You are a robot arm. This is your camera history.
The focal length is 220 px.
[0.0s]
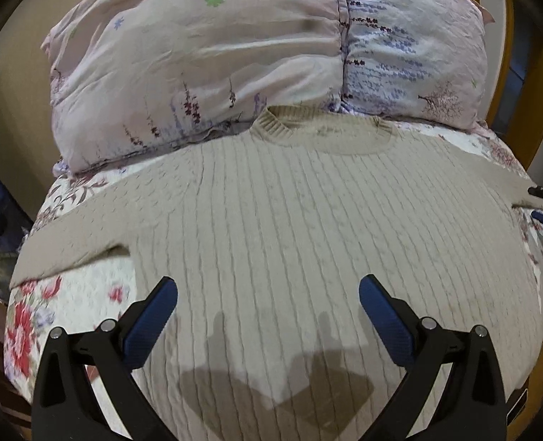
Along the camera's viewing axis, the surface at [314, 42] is 23.8 cm out.
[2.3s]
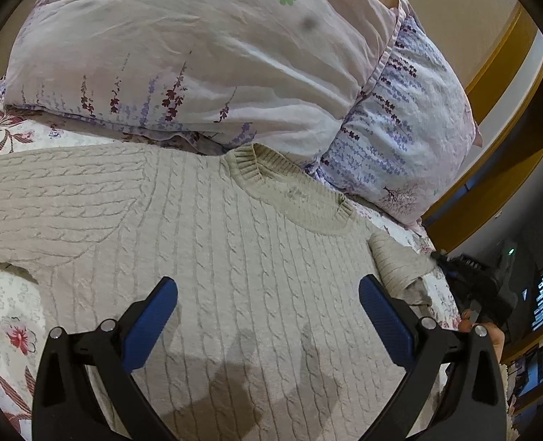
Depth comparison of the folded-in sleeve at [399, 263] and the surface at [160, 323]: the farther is the folded-in sleeve at [399, 263].
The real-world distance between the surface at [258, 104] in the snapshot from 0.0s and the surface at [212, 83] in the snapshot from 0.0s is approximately 7.2 cm.
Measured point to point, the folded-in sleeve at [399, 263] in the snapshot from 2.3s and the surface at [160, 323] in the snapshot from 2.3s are 30.8 cm apart.
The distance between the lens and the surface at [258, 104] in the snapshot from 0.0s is 27.4 cm.
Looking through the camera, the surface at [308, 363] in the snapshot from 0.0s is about 12.8 cm away.
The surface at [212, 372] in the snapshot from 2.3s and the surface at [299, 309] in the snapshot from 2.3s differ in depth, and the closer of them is the surface at [212, 372] in the snapshot from 2.3s.
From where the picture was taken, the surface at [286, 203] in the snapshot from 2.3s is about 26.2 cm away.
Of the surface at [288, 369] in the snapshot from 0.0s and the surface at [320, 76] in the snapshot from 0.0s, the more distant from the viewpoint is the surface at [320, 76] in the snapshot from 0.0s.
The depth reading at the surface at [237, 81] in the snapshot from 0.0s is 24.5 cm.
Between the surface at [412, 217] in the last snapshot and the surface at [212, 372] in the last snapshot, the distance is 55.4 cm.
